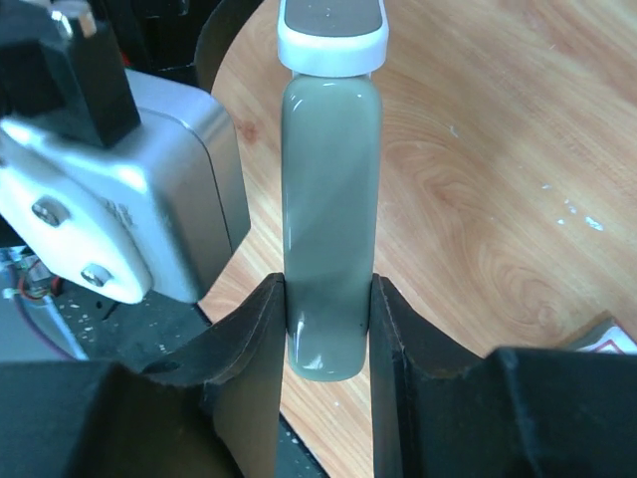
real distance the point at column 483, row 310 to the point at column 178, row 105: 19 cm
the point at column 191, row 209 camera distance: 7 cm
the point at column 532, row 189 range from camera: 21 cm
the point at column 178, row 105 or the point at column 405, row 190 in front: the point at column 178, row 105
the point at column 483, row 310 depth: 22 cm
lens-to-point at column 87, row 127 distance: 6 cm
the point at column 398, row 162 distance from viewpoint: 23 cm
